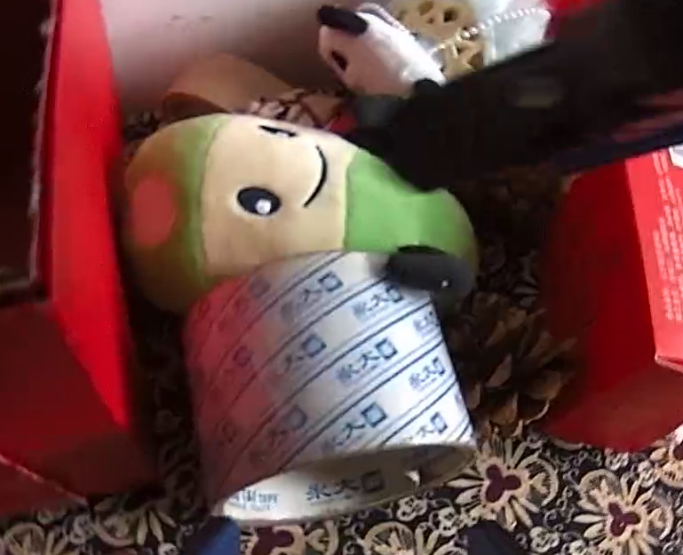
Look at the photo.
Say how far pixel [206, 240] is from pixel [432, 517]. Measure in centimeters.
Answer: 12.6 centimeters.
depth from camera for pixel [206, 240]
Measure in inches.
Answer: 8.2 inches.
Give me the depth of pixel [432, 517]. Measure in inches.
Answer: 8.9 inches.
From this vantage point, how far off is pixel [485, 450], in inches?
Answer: 9.5 inches.
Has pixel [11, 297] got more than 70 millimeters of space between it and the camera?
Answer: Yes.
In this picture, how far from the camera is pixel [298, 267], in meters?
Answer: 0.200 meters.
